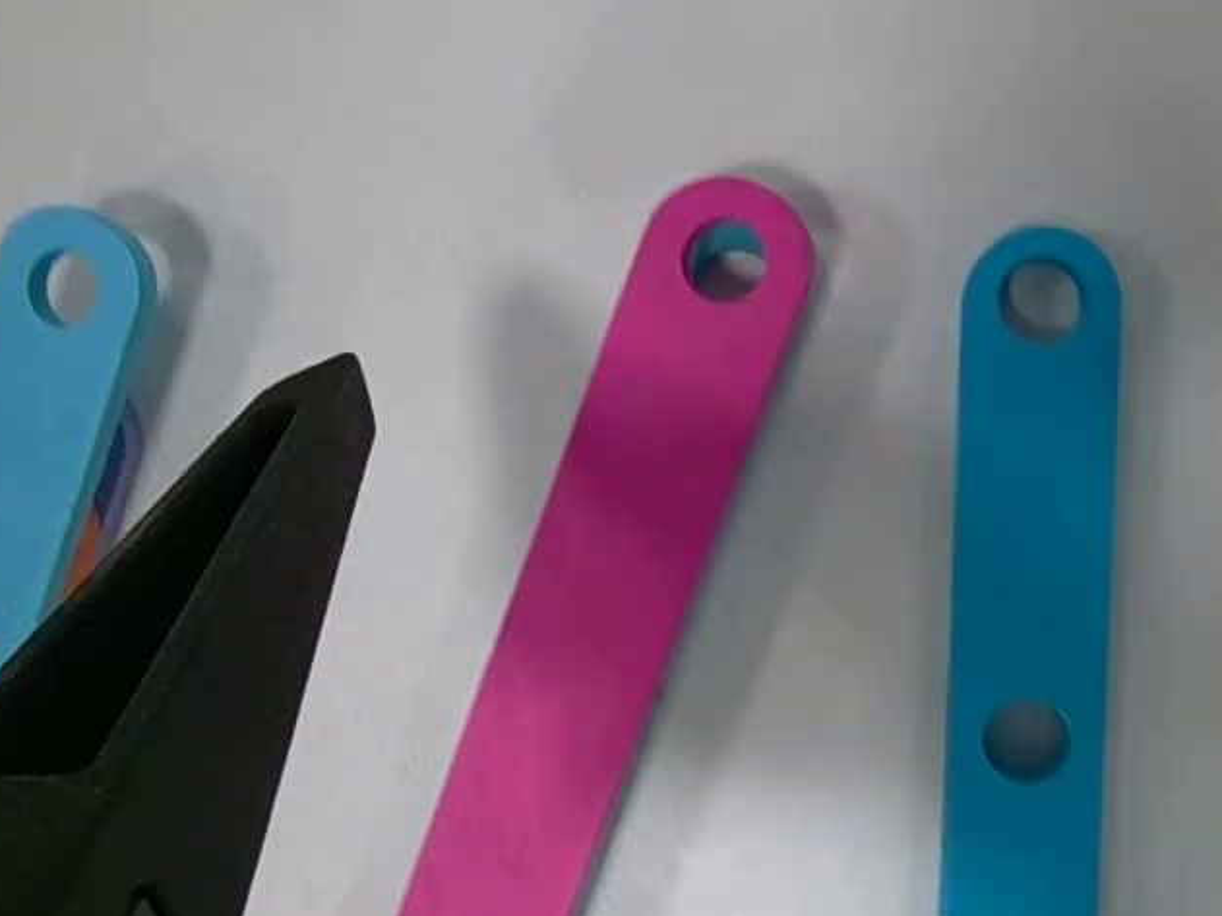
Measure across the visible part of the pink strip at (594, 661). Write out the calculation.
Actual size ≈ 1.9 cm
Edge pixels: (502, 628), (658, 685)
Size in pixels = √((658 − 502)² + (685 − 628)²) = 166 px
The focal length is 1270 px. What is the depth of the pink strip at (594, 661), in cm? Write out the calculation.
Depth = focal length × actual size / size in pixels = 1270 × 1.9 / 166 = 14.5 cm
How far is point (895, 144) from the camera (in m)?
0.149
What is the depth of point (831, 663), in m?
0.154
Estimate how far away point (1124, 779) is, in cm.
14.9
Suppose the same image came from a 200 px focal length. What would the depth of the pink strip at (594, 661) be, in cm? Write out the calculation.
Depth = focal length × actual size / size in pixels = 200 × 1.9 / 166 = 2.3 cm
